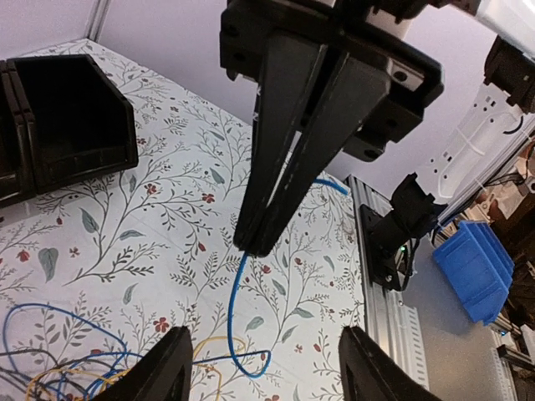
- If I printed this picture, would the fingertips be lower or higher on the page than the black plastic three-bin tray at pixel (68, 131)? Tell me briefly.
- In the picture, the fingertips appear lower than the black plastic three-bin tray at pixel (68, 131).
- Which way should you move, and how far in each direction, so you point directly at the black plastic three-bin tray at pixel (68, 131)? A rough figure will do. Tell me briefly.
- Shift 25 cm left and 3 cm up.
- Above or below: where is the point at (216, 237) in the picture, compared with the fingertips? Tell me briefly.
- In the picture, the point at (216, 237) is above the fingertips.
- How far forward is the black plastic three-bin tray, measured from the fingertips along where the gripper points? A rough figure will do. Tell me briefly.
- Looks like 24 cm.
